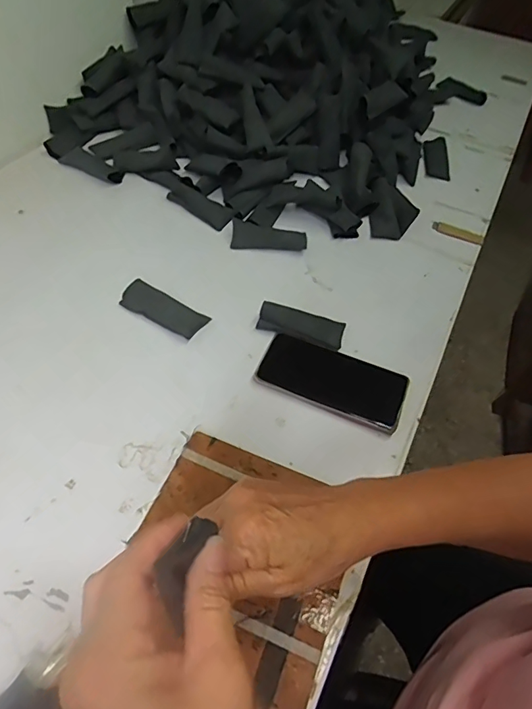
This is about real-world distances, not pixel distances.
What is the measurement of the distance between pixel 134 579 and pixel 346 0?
90.3cm

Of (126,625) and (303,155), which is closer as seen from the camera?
(126,625)

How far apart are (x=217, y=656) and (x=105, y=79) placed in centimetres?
85.4

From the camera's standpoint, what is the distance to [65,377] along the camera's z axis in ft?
1.668

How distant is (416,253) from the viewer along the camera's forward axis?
2.203 feet

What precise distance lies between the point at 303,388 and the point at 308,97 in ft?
1.613

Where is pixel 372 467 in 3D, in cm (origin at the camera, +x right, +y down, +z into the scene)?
(10.9, 11.5, 48.0)

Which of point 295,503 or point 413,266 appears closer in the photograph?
point 295,503

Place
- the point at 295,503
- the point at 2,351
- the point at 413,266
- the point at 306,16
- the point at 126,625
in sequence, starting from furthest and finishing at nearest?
the point at 306,16 > the point at 413,266 > the point at 2,351 > the point at 295,503 > the point at 126,625

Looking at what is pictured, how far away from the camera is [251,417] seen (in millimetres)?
498

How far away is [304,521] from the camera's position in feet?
0.867

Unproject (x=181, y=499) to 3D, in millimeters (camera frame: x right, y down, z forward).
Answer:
(-76, 132, 426)

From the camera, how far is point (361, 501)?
289 mm

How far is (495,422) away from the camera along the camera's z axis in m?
1.379

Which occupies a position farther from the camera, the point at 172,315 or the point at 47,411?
the point at 172,315

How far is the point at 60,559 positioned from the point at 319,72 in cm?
75.5

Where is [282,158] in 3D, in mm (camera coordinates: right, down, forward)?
(24, -282, 675)

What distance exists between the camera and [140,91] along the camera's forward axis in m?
0.768

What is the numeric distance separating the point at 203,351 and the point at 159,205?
0.280 m

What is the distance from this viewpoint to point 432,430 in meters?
1.338

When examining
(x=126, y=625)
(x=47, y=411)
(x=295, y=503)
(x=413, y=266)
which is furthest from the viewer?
(x=413, y=266)

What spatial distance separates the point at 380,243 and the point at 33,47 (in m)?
0.600

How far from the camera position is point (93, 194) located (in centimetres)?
70.1
